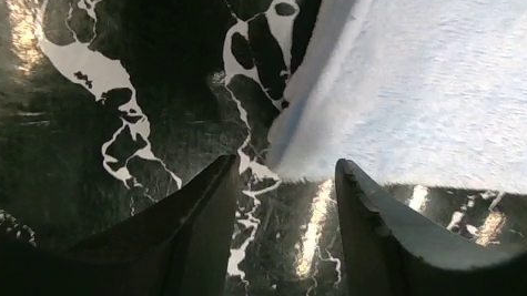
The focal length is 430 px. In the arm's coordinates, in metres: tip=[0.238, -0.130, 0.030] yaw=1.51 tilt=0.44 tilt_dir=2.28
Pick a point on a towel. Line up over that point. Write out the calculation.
Towel: pixel (475, 59)
Where the gripper would land: (275, 148)
Offset right in the picture: about 0.074 m
Offset up in the picture: about 0.030 m
Picture right, in the arm's axes = (cos(yaw), sin(yaw)) = (cos(1.51), sin(1.51)) = (0.061, 0.998)
Picture up, in the arm's axes = (-sin(yaw), cos(yaw)) = (-0.998, 0.061)
Move = offset right * picture right + offset up * picture up = 0.074 * (0.061, 0.998) + 0.030 * (-0.998, 0.061) = (-0.025, 0.076) m
New position = tip + move = (0.238, -0.130) + (-0.025, 0.076) = (0.213, -0.054) m
Length of the move = sqrt((-0.025)^2 + 0.076^2) = 0.080 m
Already lined up (within 0.02 m)? 0.080 >= 0.02, so no
